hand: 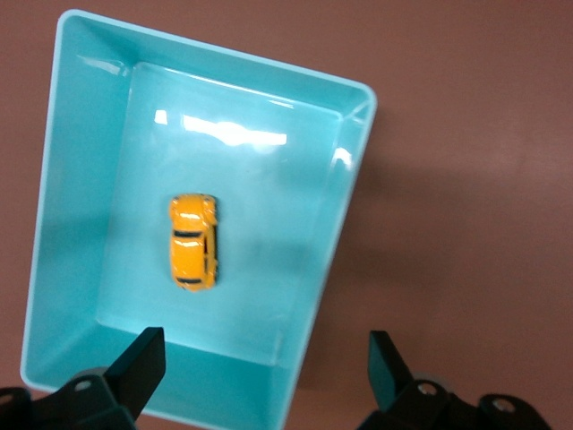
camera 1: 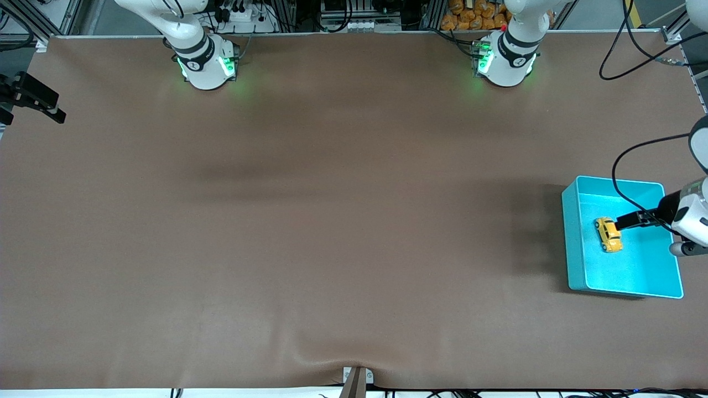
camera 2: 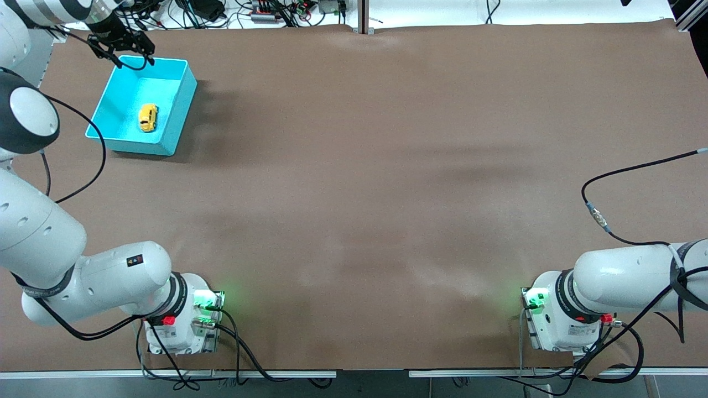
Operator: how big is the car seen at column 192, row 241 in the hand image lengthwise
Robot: 10.3 centimeters.
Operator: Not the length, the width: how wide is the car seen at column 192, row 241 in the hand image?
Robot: 4.7 centimeters.
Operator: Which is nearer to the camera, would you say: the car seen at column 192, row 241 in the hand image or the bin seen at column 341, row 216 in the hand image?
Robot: The bin.
